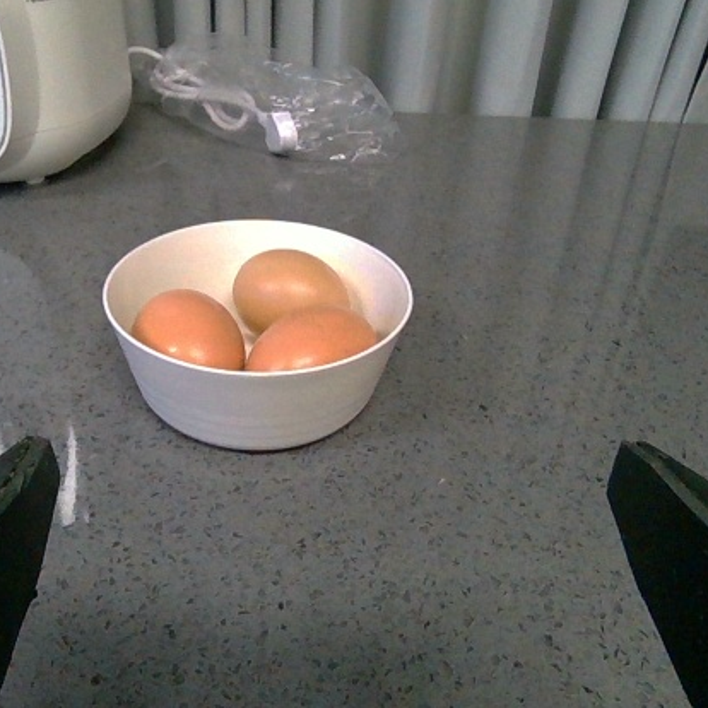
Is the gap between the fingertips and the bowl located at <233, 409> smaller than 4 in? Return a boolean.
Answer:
false
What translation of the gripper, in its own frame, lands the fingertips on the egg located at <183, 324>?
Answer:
left: 1.5 in, down: 2.5 in, forward: 5.5 in
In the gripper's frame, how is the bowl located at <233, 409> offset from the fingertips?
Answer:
left: 0.8 in, down: 3.0 in, forward: 4.3 in
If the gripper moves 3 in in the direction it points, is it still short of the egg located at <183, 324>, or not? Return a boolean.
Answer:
true
